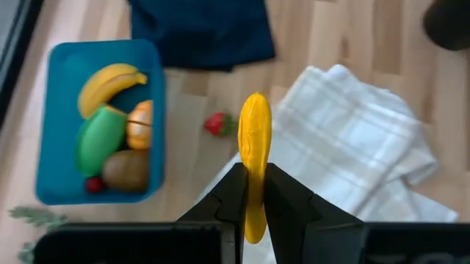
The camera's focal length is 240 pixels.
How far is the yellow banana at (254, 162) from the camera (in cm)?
10.8
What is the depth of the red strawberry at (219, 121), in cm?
30.3
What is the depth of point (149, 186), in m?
0.272
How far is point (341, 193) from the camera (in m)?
0.290
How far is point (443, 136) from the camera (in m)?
0.317
